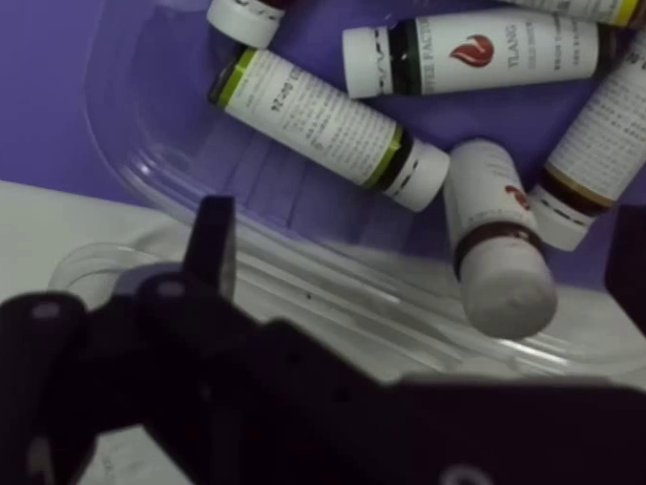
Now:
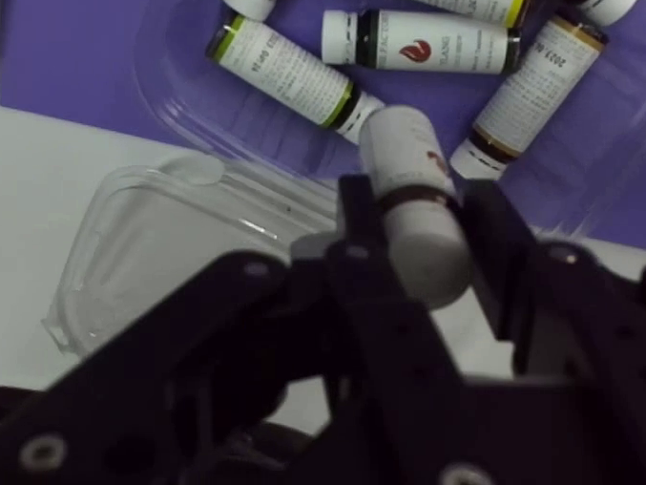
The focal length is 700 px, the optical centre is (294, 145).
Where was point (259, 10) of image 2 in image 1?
[259, 34]
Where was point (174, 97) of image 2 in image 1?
[144, 150]
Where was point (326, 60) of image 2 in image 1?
[355, 94]
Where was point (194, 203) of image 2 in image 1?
hidden
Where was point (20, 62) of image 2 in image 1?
out of view
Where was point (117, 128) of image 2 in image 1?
[81, 193]
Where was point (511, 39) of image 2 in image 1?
[603, 54]
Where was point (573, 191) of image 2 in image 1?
out of view
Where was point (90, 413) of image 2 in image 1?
on the gripper
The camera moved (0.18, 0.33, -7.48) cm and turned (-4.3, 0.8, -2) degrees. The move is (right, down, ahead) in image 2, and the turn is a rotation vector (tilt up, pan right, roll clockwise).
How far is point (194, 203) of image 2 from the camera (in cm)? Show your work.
In image 1: hidden, so can't triangulate
Depth ≈ 34.1 cm
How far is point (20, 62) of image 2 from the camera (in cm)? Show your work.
In image 1: out of view, so can't triangulate
Depth ≈ 32.3 cm
